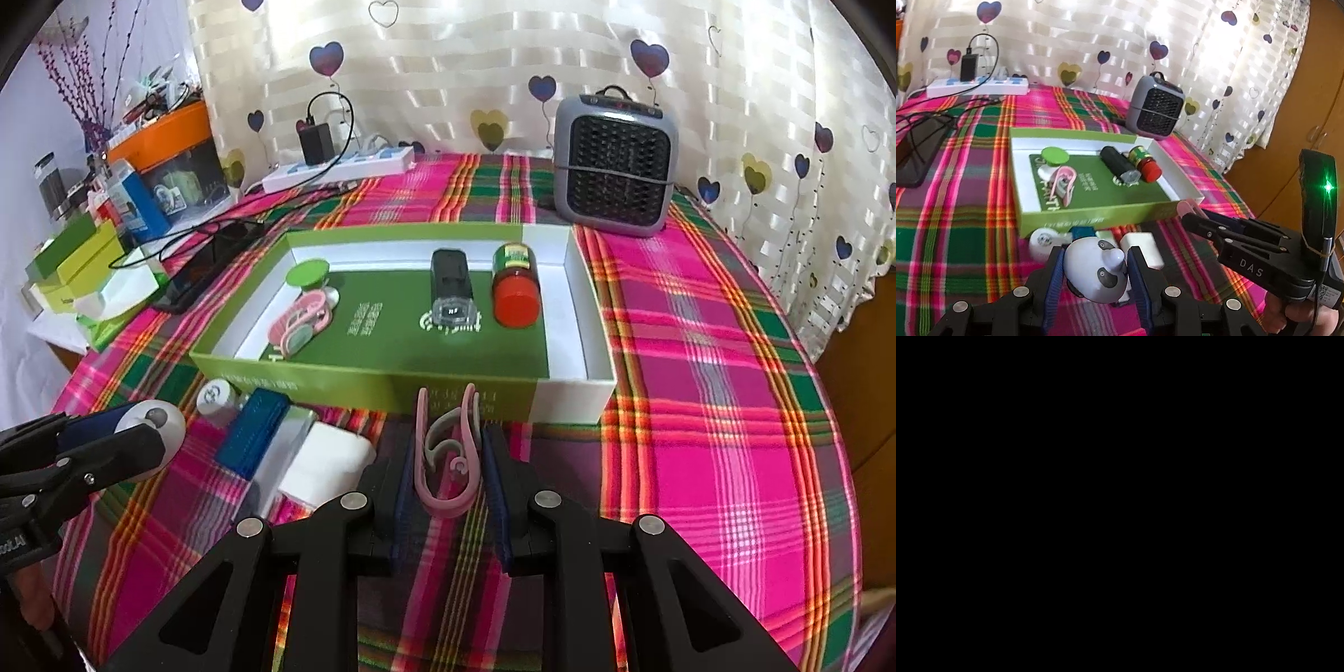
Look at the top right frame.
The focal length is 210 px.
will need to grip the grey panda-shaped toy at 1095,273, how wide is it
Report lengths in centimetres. 3.3 cm
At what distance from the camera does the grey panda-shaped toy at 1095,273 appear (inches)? 4.1 in
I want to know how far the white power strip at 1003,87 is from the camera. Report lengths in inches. 15.3 in
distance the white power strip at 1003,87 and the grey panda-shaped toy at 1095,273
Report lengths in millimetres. 454 mm
